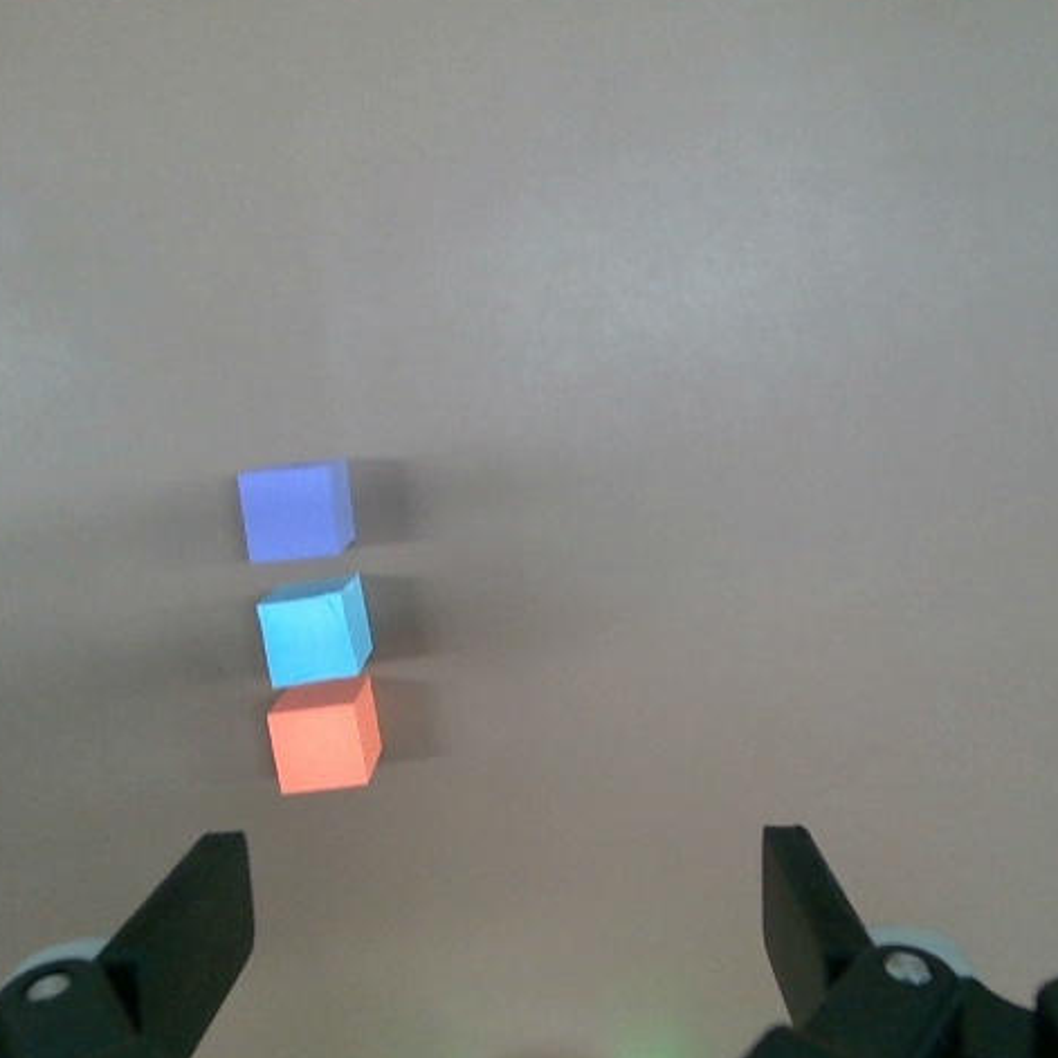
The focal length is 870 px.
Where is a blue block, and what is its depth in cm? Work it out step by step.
Position in the image: (297, 511)
Opposite edges: (244, 517), (351, 505)
Apparent span = √((351 − 244)² + (517 − 505)²) = 108 px
Actual span ≈ 7.0 cm
Distance = focal length × actual span ÷ apparent span = 870 × 7.0 ÷ 108 = 56.4 cm
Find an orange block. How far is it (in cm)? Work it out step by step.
Position in the image: (322, 724)
Opposite edges: (271, 745), (378, 727)
Apparent span = √((378 − 271)² + (745 − 727)²) = 109 px
Actual span ≈ 7.4 cm
Distance = focal length × actual span ÷ apparent span = 870 × 7.4 ÷ 109 = 59.1 cm
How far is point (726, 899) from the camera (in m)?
0.700
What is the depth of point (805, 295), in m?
0.615
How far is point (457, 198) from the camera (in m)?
0.598
